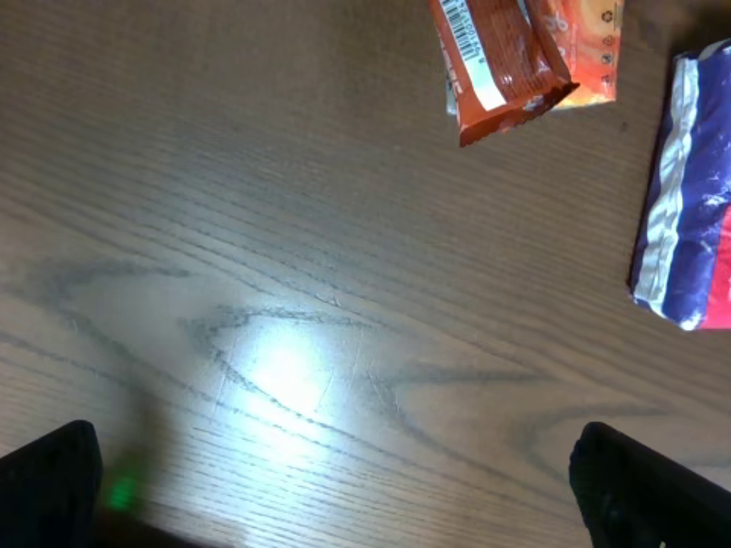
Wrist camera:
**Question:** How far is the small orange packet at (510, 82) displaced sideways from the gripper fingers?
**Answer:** right 7.3 centimeters

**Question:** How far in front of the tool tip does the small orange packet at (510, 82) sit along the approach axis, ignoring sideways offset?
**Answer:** around 14.4 centimeters

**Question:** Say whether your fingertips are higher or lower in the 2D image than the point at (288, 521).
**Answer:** higher

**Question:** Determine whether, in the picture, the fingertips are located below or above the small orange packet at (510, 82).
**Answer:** below

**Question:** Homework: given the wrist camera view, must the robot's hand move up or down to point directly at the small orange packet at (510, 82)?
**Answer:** up

